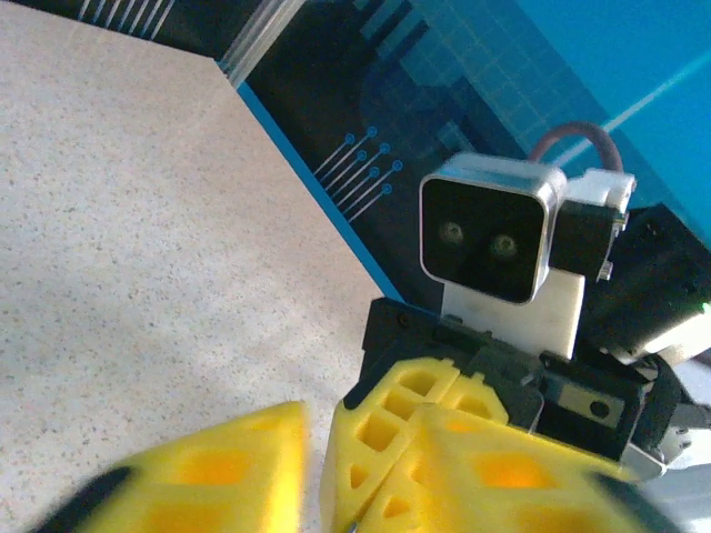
Prompt: Say how much deeper the spot at (359, 229) sits than the spot at (683, 72). Tell me briefly.
Response: 24.8 cm behind.

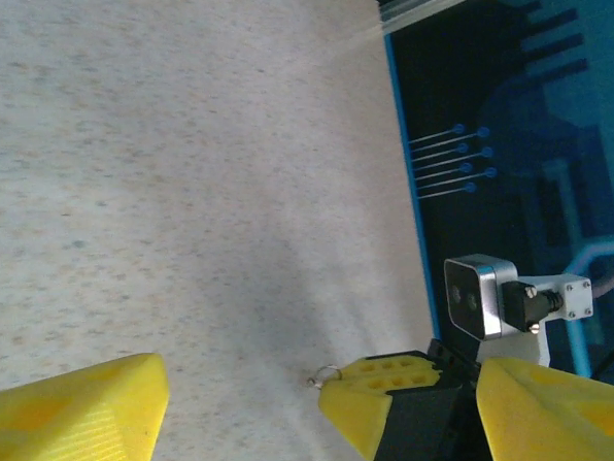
Prompt: Say how much deeper the spot at (218, 324) sits than the spot at (505, 430). Tell me briefly.
Response: 20.3 cm behind.

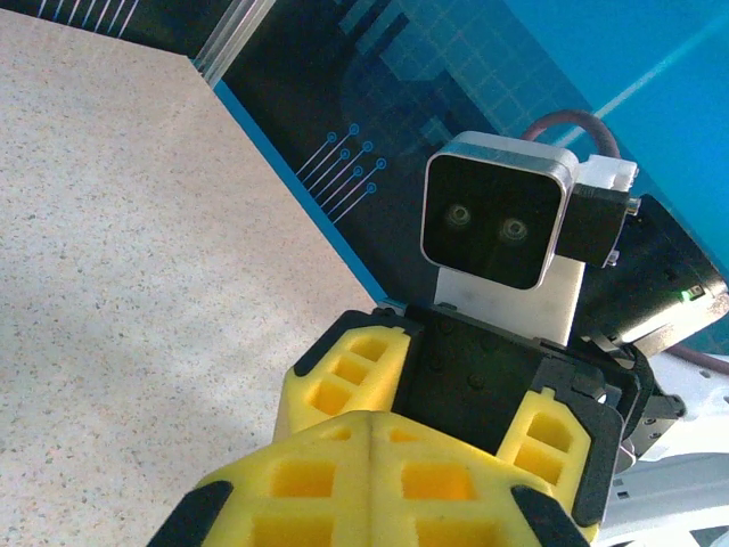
Prompt: Say how much deeper the spot at (263, 123) sits than the spot at (600, 336). Tell me briefly.
Response: 59.7 cm behind.

